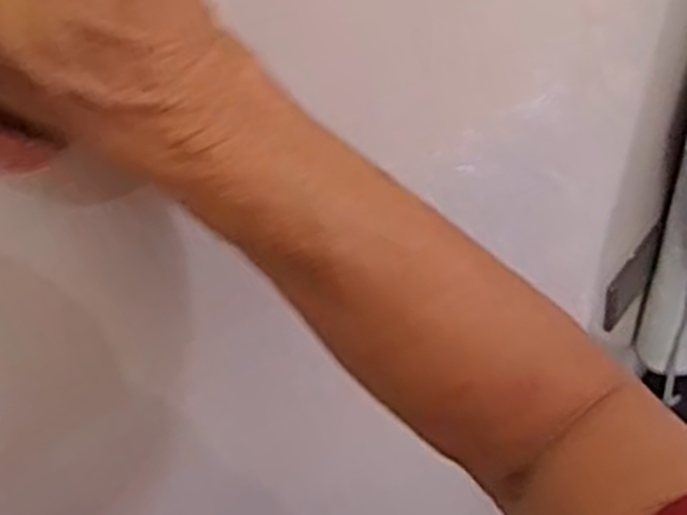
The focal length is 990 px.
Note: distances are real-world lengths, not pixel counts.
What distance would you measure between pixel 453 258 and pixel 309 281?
0.162 ft

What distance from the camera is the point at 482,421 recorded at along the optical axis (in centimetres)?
35.0

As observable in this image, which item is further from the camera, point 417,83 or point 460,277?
point 417,83

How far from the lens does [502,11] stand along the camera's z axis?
74.9 centimetres

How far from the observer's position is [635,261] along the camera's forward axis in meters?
0.927

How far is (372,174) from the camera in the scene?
32.3 centimetres

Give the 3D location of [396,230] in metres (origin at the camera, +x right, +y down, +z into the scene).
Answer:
(0.018, -0.009, 0.322)

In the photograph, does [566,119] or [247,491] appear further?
[247,491]

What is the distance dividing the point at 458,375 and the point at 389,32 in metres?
0.497

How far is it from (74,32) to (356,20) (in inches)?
22.39

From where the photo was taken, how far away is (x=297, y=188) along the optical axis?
0.948 ft

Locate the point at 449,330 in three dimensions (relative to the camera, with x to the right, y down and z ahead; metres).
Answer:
(0.036, 0.025, 0.334)

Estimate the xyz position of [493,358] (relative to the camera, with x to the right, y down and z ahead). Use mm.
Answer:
(52, 35, 338)

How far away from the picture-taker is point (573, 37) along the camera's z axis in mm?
735

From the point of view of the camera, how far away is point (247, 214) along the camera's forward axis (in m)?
0.289

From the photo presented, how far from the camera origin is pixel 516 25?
75.1 cm

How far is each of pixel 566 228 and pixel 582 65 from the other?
0.153 metres

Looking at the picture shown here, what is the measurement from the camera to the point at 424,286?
327 mm

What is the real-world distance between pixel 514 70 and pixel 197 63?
53.8 centimetres

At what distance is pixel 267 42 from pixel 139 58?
1.848 ft

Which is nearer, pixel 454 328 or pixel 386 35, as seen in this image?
pixel 454 328

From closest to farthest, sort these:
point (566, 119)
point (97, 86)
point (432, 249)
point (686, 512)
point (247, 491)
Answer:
point (97, 86)
point (686, 512)
point (432, 249)
point (566, 119)
point (247, 491)

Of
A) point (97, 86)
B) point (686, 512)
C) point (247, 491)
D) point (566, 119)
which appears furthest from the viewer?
point (247, 491)
